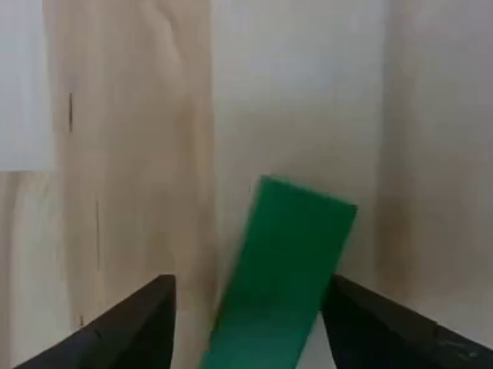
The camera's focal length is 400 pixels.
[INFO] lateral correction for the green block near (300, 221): right
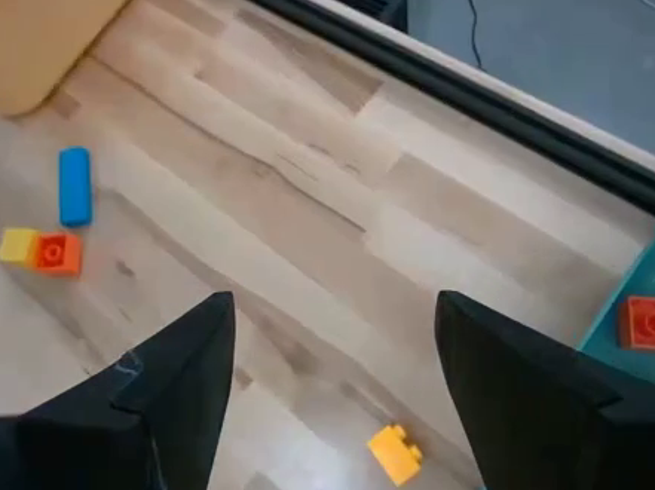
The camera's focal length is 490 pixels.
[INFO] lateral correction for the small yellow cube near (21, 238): left
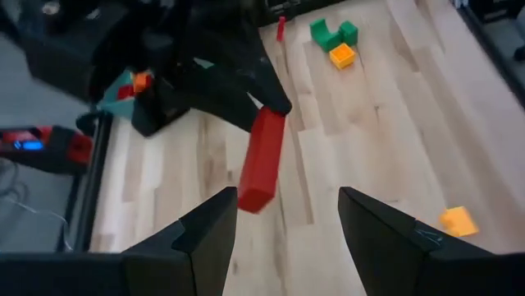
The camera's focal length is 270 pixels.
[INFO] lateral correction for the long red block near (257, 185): left
